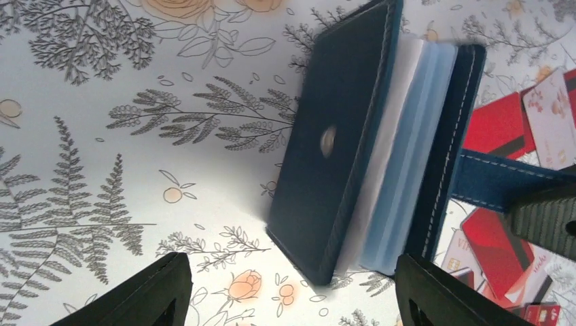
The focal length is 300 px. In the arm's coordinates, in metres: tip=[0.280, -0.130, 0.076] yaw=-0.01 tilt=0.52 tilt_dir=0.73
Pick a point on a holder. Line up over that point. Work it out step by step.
Holder: at (339, 156)
Spot straight below the gripper: (244, 215)
Error right in the picture ~ 0.024 m
Error up in the picture ~ 0.034 m
Picture right, in the arm's axes = (cos(yaw), sin(yaw)) = (cos(-0.01), sin(-0.01)) = (1.000, -0.010)
Picture up, in the arm's axes = (-sin(yaw), cos(yaw)) = (0.010, 1.000)
Move = error right * picture right + error up * picture up = 0.024 * (1.000, -0.010) + 0.034 * (0.010, 1.000) = (0.024, 0.034) m
New position = tip + move = (0.280, -0.130) + (0.024, 0.034) = (0.304, -0.096) m
Distance to move = sqrt(0.024**2 + 0.034**2) = 0.042 m
Lined up before the move (within 0.02 m)? 0.042 >= 0.02, so no
